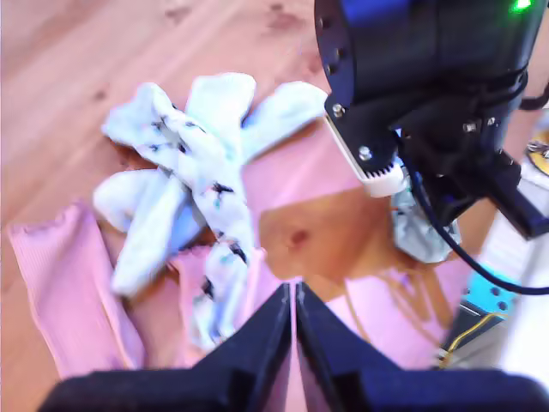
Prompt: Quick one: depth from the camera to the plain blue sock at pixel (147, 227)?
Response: approx. 30.1cm

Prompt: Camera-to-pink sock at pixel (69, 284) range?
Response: approx. 31.3cm

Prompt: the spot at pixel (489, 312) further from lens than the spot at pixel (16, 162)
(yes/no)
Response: no

